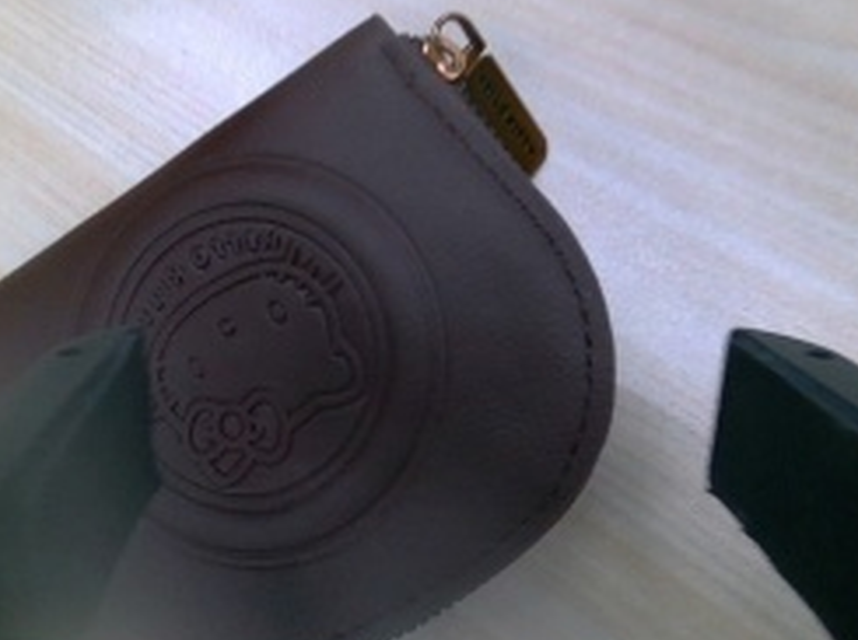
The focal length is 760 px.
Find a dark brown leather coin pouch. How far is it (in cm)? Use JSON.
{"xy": [341, 260], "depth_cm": 11.8}
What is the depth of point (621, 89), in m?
0.14
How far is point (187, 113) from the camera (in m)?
0.16
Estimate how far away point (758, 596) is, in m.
0.13
